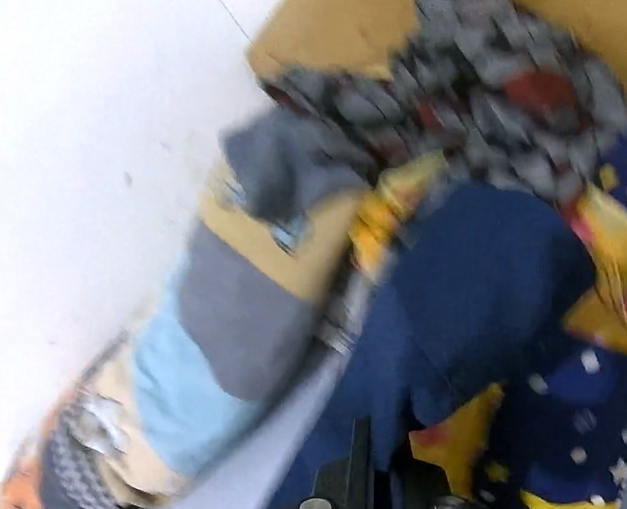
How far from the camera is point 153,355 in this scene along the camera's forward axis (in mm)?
433

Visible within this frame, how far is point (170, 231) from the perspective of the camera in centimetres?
92.9

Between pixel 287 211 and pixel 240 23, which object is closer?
pixel 287 211

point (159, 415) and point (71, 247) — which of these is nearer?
point (159, 415)

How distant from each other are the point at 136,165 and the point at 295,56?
0.43m

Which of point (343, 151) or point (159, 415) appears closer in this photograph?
point (343, 151)

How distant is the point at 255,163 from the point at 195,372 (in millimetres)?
208

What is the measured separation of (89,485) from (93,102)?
0.81 metres

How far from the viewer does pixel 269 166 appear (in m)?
0.34

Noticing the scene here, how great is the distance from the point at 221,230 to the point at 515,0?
1.121 feet

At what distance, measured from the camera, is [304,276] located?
0.34m

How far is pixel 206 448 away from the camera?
0.38 metres

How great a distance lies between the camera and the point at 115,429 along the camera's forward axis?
1.309 feet

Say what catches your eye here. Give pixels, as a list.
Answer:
- sleeve [469, 294]

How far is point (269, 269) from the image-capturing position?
349 millimetres

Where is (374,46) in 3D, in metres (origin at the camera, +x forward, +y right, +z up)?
(0.546, 0.079, 0.315)

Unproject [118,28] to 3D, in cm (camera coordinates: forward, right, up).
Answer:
(78.9, -48.5, 56.4)

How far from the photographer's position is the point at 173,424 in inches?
14.98
